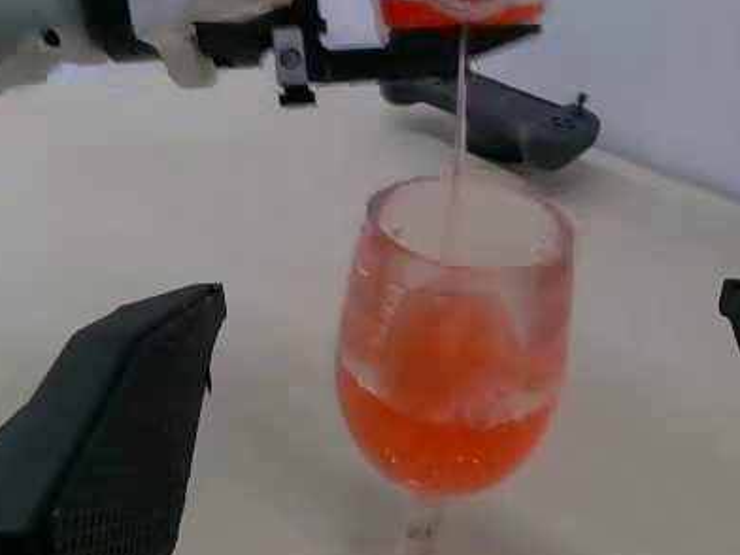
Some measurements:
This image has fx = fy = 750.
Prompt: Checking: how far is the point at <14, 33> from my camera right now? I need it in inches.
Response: 9.2

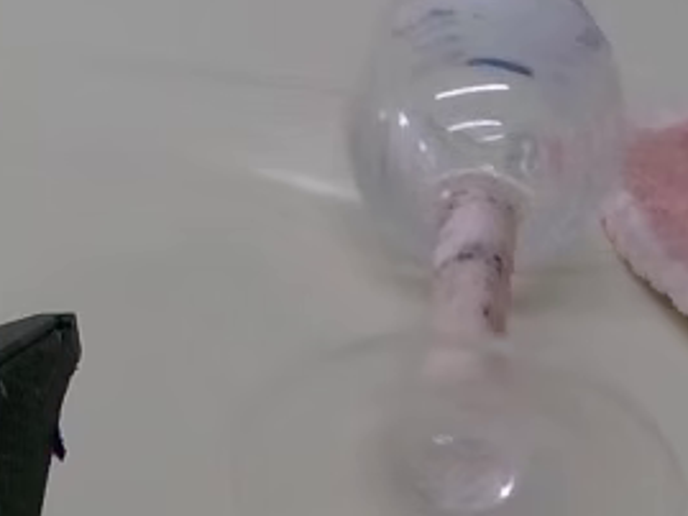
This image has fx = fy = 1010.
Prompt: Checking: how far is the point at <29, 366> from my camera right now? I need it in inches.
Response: 3.5

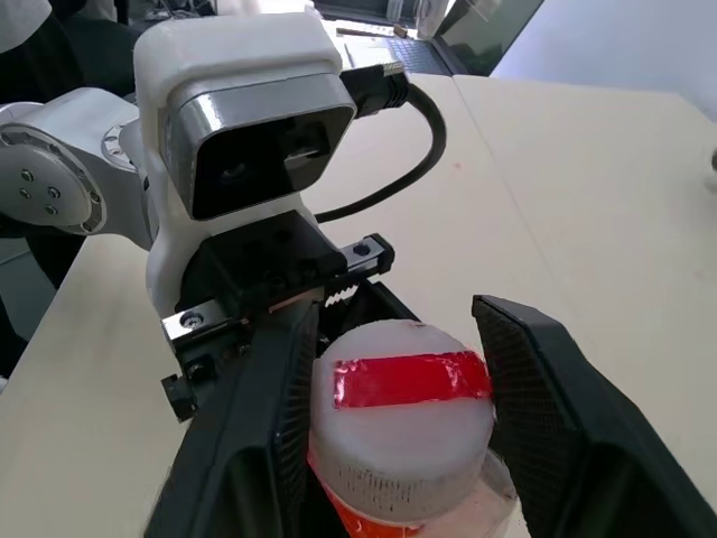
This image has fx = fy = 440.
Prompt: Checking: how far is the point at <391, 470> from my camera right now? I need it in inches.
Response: 3.1

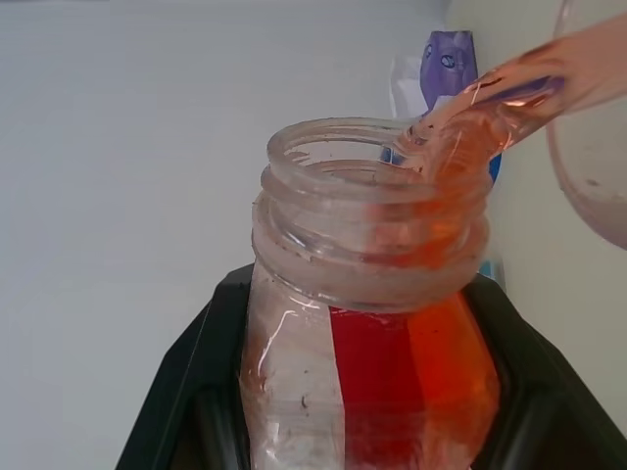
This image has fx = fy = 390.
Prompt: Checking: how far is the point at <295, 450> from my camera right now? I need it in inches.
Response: 2.5

